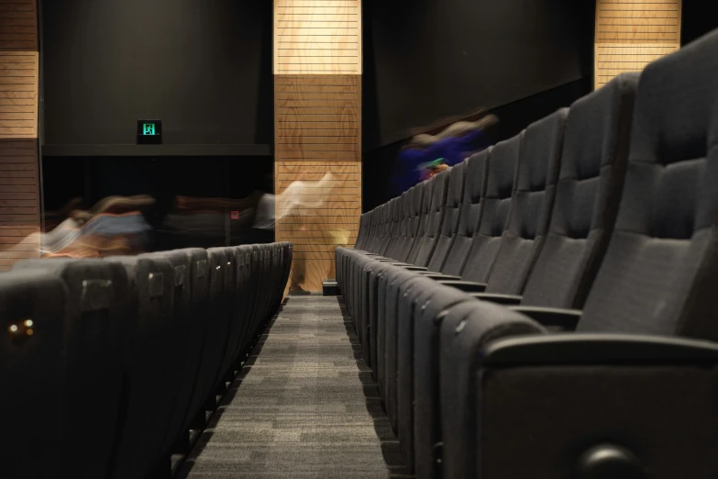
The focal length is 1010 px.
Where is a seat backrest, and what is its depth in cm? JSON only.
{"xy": [584, 196], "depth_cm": 269.9}
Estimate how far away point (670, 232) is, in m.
2.482
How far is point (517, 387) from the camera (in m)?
2.309
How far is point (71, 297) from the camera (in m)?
2.341
